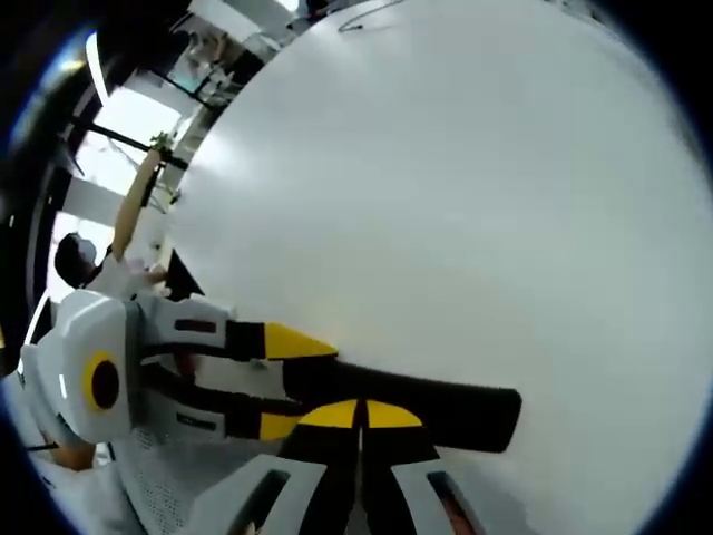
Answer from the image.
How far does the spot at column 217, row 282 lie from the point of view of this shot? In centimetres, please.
25.7 centimeters
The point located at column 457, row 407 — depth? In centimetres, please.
10.3 centimeters
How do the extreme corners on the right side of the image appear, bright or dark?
Dark
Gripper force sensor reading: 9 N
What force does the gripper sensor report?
9 N
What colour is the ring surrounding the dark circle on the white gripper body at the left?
Yellow
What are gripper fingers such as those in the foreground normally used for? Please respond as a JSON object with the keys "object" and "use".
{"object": "gripper fingers", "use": "grasping and holding objects"}
